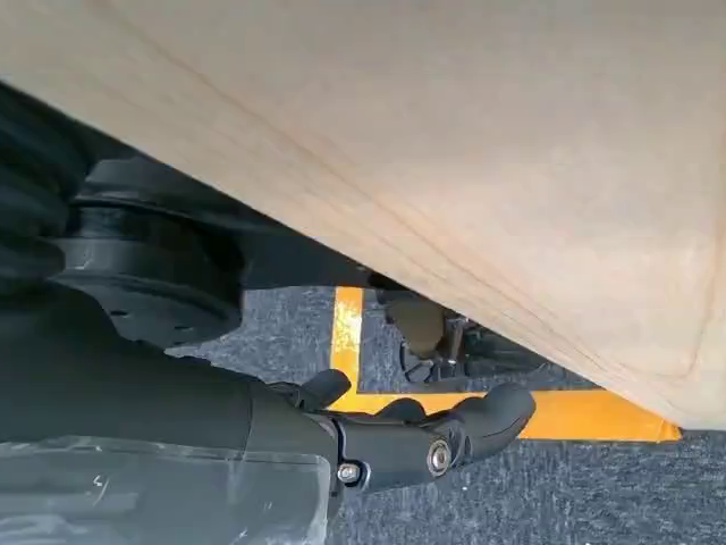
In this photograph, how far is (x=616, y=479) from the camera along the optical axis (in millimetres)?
562

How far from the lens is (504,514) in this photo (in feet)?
2.067

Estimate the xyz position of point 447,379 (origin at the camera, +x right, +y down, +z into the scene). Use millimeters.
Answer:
(128, 161, 729)

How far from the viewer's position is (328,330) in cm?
87.8

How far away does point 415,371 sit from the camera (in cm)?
75.5

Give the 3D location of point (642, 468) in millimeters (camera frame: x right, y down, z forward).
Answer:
(330, 231, 549)

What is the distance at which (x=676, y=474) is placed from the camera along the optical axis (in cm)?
52.7

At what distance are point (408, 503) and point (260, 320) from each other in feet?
1.459

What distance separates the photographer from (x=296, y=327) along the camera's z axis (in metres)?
0.919

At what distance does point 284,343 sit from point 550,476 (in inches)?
20.35

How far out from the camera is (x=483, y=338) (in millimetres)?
698

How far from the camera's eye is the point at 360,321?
0.849 m

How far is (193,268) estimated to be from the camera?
259 mm

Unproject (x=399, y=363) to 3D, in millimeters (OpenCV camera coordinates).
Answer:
(60, 146, 784)
